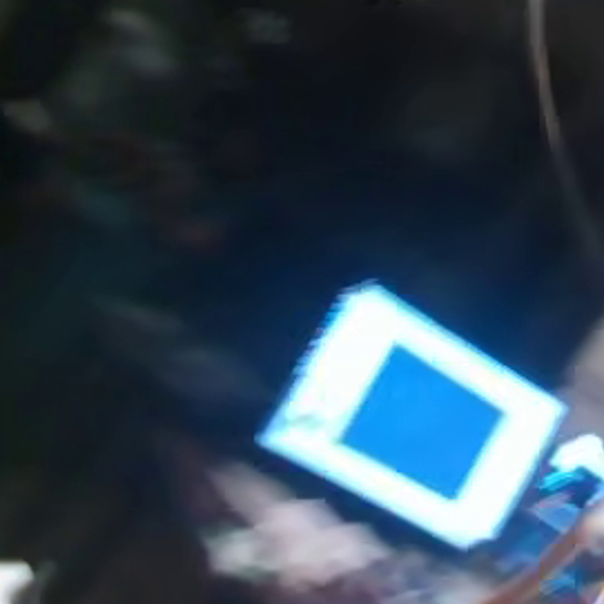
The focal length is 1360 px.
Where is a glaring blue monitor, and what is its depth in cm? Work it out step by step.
Pixel: (395, 411)
Endpoints: (303, 357), (524, 482)
Apparent size = sqrt((524 - 303)^2 + (482 - 357)^2) = 254 px
True size ≈ 48.2 cm
Distance = focal length * true size / apparent size = 1360 * 48.2 / 254 = 258.1 cm
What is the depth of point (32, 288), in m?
2.862
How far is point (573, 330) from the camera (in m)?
3.290
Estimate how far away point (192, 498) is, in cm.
218.0
